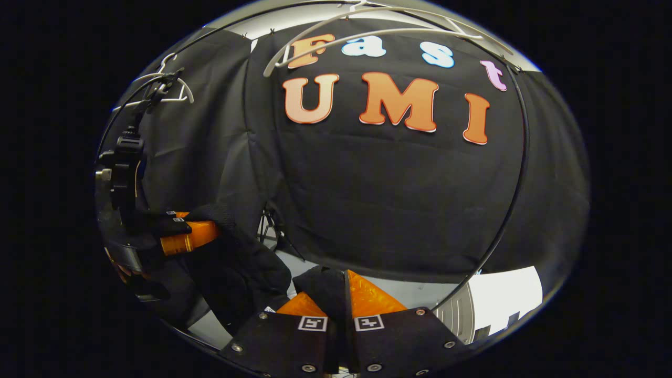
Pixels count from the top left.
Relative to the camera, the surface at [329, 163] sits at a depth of 0.861 m.
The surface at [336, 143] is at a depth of 0.821 m.
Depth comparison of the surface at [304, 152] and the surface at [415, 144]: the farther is the surface at [304, 152].
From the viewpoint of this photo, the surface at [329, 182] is 0.893 m away.
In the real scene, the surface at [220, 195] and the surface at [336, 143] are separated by 0.732 m, point to point.
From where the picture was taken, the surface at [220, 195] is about 0.789 m away.
